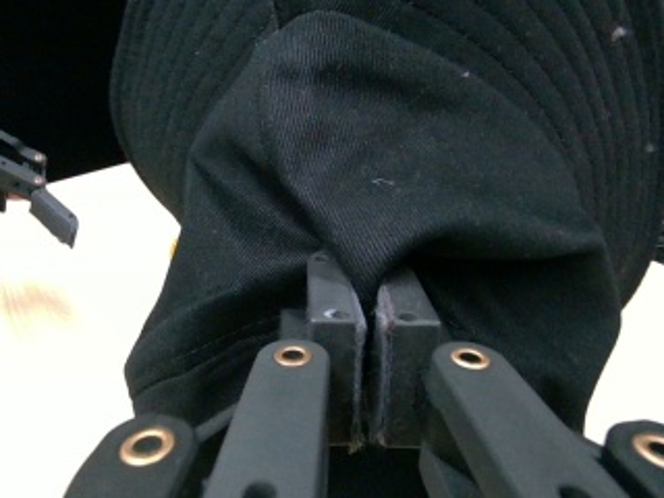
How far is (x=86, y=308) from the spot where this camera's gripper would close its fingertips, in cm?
34.8

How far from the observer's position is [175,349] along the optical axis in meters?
0.10

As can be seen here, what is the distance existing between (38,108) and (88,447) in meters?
1.06

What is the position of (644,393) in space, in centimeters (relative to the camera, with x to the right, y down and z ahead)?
(22.0, 10.2, 32.9)

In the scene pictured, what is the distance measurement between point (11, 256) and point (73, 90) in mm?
826

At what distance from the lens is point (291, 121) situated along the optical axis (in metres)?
0.09

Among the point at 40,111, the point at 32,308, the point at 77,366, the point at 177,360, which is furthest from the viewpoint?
the point at 40,111

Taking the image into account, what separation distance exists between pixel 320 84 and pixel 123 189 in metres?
0.54

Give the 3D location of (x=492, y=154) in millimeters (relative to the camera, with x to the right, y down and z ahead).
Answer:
(34, -20, 97)

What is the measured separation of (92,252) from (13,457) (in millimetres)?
226

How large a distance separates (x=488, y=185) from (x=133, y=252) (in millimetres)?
427

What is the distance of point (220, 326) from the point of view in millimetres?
99

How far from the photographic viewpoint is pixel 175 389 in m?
0.10

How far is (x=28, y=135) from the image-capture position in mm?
1066

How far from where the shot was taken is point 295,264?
0.10 m

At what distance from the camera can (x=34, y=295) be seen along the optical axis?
39.2 centimetres

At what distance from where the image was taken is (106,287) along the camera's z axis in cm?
40.4

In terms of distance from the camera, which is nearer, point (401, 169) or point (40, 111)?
point (401, 169)

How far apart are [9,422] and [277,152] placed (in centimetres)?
31.3

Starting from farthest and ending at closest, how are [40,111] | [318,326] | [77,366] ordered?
[40,111] > [77,366] > [318,326]

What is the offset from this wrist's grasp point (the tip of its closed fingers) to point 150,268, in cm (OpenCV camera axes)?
(-18.0, 1.3, 31.7)

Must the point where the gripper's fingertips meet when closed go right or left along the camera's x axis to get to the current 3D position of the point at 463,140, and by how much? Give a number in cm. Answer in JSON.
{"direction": "right", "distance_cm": 2.5}

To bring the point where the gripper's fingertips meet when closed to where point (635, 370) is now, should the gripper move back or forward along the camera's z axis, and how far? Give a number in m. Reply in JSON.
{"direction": "forward", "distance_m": 0.234}

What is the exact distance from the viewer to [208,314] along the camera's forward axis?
0.10 meters

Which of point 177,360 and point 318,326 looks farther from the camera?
point 177,360

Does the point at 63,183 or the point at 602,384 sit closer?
the point at 602,384

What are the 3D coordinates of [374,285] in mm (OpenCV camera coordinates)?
(8, 7, 90)
